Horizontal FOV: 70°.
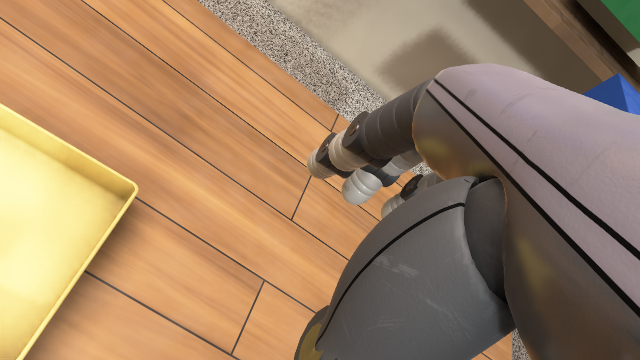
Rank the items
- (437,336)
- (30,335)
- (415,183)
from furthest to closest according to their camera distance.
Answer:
(30,335)
(415,183)
(437,336)

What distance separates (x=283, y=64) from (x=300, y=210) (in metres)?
1.57

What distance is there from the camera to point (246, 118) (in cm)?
67.9

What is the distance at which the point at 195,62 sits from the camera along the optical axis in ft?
2.20

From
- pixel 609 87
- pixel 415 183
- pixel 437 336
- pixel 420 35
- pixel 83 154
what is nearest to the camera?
pixel 437 336

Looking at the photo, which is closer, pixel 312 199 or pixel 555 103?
pixel 555 103

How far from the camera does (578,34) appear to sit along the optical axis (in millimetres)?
1543

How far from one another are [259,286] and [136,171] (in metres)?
0.20

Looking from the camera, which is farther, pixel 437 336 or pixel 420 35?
pixel 420 35

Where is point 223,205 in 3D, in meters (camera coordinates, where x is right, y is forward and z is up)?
(-0.124, 0.590, -0.033)

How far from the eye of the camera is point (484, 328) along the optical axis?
76 millimetres

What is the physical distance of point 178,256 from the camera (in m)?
0.53

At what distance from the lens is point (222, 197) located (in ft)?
1.95

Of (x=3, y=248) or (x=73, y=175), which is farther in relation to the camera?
(x=73, y=175)

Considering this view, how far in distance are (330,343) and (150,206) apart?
48.3 cm

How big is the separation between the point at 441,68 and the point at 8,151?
2.05 metres

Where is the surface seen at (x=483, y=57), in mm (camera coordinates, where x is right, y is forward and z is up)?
(759, 2130, 568)

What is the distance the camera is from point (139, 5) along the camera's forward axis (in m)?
0.66

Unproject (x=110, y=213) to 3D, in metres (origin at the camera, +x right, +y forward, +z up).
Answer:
(-0.228, 0.500, -0.036)

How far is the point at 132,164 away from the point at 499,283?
535 mm

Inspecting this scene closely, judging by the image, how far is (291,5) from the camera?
223.4 cm

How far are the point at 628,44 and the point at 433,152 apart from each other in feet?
7.43

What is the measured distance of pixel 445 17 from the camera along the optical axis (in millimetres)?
2053
